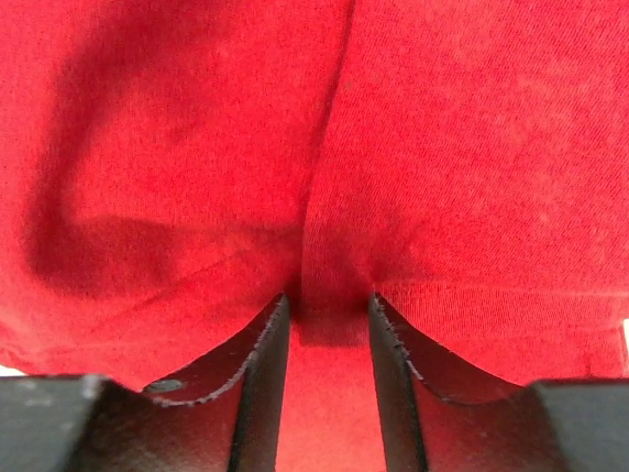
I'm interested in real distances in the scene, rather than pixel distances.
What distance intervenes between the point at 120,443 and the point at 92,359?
14.0cm

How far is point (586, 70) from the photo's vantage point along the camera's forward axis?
0.10 m

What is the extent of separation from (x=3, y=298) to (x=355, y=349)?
0.11 metres

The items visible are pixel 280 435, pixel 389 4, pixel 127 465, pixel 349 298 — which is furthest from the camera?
pixel 280 435

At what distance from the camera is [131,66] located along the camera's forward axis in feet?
0.34

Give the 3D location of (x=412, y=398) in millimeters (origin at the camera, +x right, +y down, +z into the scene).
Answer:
(18, 30, 79)

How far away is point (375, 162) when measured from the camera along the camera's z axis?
117mm

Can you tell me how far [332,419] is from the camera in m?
0.17

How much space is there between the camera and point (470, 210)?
0.12m

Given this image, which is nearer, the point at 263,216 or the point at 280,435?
the point at 263,216

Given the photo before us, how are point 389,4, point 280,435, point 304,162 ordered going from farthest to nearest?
point 280,435 > point 304,162 > point 389,4

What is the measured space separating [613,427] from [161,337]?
14.6 centimetres

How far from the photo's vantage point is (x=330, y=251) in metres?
0.13

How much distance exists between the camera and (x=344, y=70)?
0.351 ft

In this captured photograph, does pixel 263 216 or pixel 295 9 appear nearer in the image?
pixel 295 9

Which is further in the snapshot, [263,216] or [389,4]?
[263,216]

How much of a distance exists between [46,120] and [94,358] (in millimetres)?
93

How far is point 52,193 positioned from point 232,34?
0.205 ft

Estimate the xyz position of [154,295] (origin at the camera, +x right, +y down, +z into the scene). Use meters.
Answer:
(-0.051, 0.019, 0.139)

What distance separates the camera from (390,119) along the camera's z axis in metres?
0.11

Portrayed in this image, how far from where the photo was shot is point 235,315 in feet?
0.49

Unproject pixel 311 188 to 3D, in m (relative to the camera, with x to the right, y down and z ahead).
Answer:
(-0.001, -0.013, 0.122)

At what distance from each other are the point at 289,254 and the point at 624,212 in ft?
0.32
